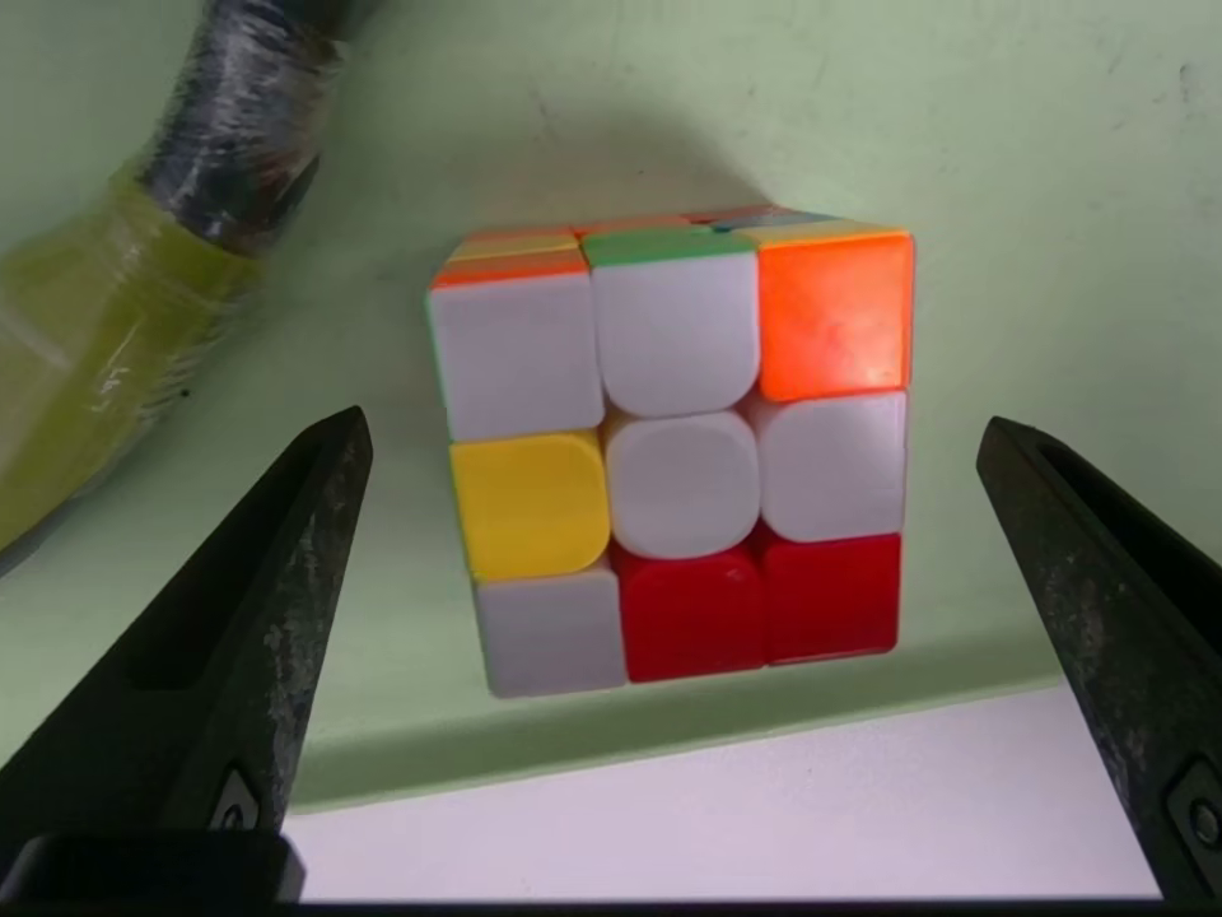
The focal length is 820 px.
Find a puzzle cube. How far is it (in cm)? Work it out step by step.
Pixel: (675, 447)
Opposite edges: (609, 493), (759, 480)
Span in the image = √((759 - 609)² + (493 - 480)²) = 151 px
Real span ≈ 1.8 cm
Distance from the camera = focal length × real span / span in the image = 820 × 1.8 / 151 = 9.8 cm
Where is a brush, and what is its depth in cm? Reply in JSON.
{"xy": [36, 381], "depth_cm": 11.2}
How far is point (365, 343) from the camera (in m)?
0.14
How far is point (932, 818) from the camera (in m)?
0.20
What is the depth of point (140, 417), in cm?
12.2
